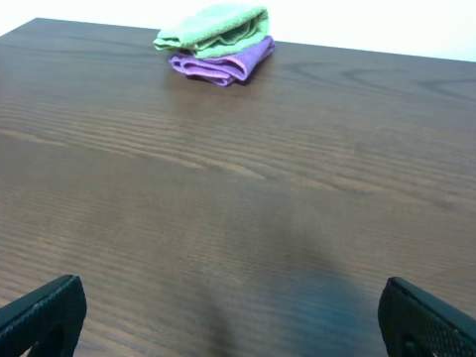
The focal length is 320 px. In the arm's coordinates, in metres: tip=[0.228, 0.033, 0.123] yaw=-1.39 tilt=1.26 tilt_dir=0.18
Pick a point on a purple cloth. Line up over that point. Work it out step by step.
Purple cloth: pixel (221, 69)
Where the gripper would land: below the image
Error right in the image ≈ -0.010 m
Error up in the image ≈ 0.372 m
Image right, in the arm's axes = (cos(yaw), sin(yaw)) = (cos(-1.39), sin(-1.39)) = (0.180, -0.984)
Image up, in the arm's axes = (-sin(yaw), cos(yaw)) = (0.984, 0.180)
Move = error right × image right + error up × image up = -0.010 × (0.180, -0.984) + 0.372 × (0.984, 0.180) = (0.364, 0.077) m
Goal = tip + move = (0.228, 0.033) + (0.364, 0.077) = (0.592, 0.110) m
Length of the move = √(0.364² + 0.077²) = 0.372 m
Lined up already (within 0.02 m)? 0.372 ≥ 0.02, so no
